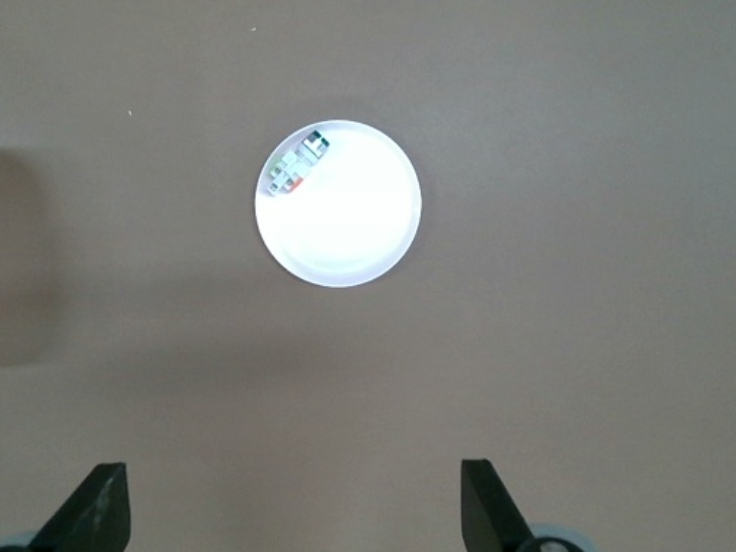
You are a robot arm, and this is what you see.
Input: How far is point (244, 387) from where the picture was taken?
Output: 66.8cm or so.
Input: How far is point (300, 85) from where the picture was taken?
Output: 62.3cm or so.
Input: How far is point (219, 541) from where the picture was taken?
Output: 69.5cm or so.
